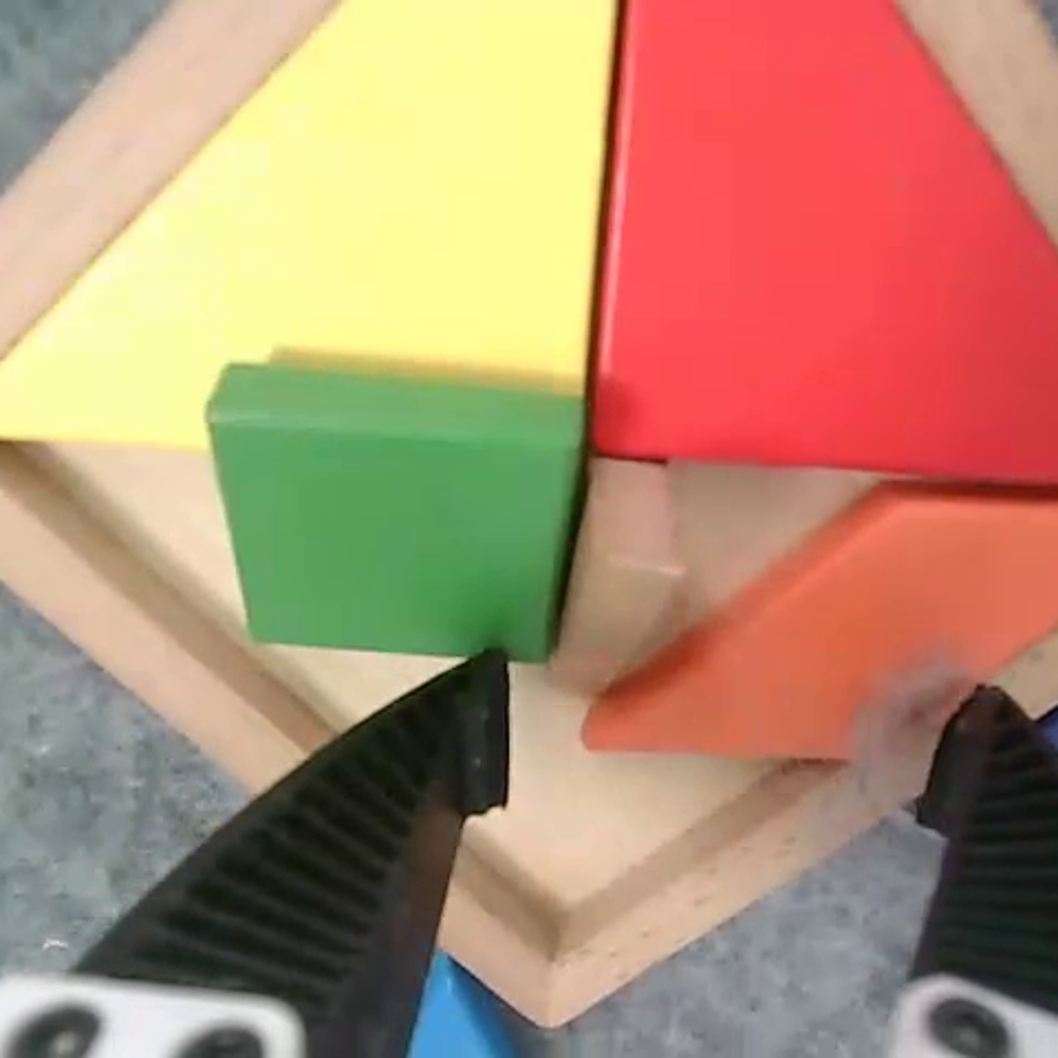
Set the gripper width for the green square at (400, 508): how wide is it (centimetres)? 3.6 centimetres
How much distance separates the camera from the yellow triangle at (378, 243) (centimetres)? 10.1 centimetres
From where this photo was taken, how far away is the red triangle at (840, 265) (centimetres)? 10.1 centimetres
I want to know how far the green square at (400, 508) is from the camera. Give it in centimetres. 10.3 centimetres
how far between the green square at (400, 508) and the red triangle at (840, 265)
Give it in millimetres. 51 millimetres
